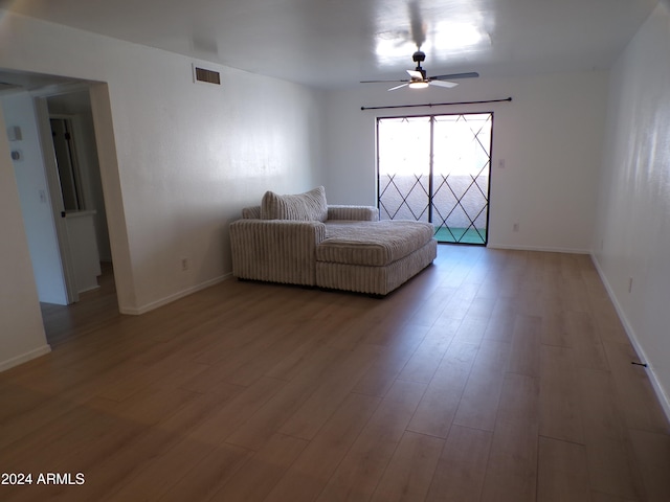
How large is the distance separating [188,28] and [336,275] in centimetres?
242

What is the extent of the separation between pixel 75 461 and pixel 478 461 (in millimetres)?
1766

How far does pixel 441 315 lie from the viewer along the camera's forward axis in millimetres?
3584

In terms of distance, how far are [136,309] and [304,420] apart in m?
2.31

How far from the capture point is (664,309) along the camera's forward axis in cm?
231

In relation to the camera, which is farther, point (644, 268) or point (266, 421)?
point (644, 268)

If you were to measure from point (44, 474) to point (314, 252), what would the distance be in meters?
2.84

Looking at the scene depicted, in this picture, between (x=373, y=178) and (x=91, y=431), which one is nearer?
(x=91, y=431)

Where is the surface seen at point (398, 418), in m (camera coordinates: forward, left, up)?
(2.18, -0.32, -0.85)

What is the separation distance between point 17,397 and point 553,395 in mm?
2997

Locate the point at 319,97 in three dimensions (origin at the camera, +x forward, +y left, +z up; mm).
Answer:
(6633, 233, 2350)

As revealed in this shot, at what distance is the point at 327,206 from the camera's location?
5734 mm

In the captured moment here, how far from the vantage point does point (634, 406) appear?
2.23 metres

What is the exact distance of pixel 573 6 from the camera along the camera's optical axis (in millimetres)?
2924

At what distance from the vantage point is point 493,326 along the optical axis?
3.32 metres

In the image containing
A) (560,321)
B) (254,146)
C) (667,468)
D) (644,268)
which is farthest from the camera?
(254,146)

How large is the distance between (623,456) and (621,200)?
2.68 m

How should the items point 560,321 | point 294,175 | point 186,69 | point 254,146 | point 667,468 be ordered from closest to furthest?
point 667,468 < point 560,321 < point 186,69 < point 254,146 < point 294,175

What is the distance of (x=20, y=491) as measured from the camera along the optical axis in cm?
176

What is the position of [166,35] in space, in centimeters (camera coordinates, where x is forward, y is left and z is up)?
(343, 133, 171)

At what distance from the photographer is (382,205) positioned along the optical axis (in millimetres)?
7047

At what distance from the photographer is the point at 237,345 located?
3.10 meters
